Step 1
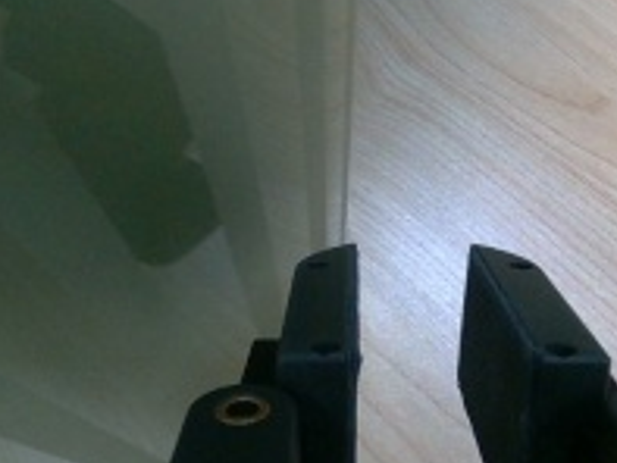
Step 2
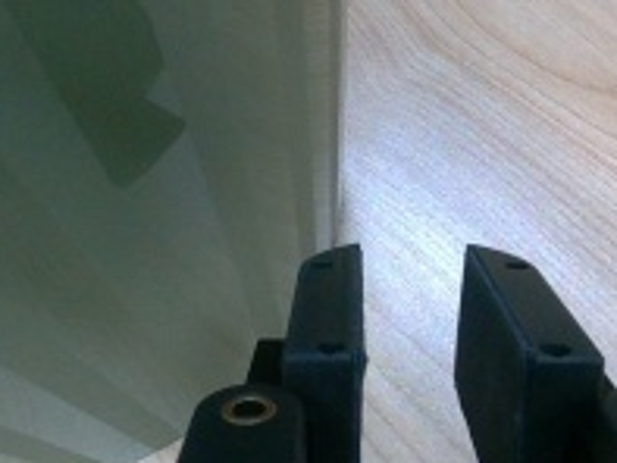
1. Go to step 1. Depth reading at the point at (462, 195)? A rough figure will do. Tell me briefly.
I'd estimate 192 millimetres.
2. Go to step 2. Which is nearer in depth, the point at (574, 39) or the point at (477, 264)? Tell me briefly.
Going with the point at (477, 264).
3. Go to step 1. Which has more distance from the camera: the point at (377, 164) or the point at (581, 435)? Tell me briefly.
The point at (377, 164) is further.
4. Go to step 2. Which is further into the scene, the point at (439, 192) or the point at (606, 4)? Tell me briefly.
Farther: the point at (606, 4)
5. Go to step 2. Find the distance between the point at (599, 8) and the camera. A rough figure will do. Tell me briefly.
221 millimetres from the camera.
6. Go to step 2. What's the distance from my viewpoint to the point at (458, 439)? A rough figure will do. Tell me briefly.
Approximately 155 millimetres.
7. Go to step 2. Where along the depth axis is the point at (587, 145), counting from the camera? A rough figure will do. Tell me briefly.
Looks like 194 millimetres.
